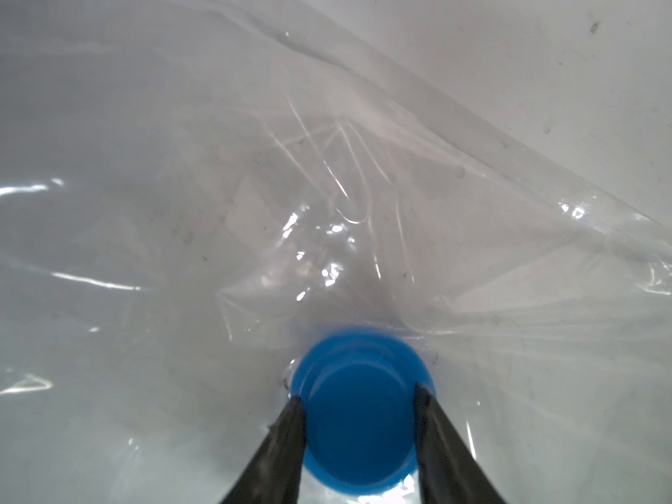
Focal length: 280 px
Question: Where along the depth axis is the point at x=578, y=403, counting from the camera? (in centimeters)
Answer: 11.4

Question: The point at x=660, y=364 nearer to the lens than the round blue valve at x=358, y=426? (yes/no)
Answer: No.

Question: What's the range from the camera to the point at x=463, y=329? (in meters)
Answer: 0.111

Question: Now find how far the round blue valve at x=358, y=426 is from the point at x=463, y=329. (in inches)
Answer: 2.2

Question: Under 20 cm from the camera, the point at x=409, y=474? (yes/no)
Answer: Yes.

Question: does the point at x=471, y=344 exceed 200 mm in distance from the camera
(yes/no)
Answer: No.

